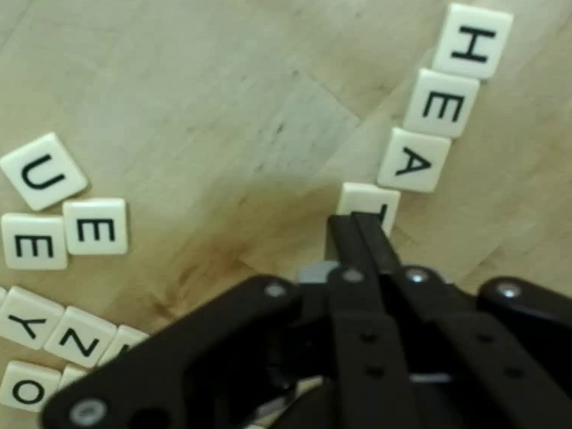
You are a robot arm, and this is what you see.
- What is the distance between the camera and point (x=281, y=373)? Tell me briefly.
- Around 12.5cm.
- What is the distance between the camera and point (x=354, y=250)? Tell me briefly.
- Around 14.5cm.
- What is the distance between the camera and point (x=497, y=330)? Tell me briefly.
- Around 10.3cm.
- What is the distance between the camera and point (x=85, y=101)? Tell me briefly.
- Around 15.4cm.
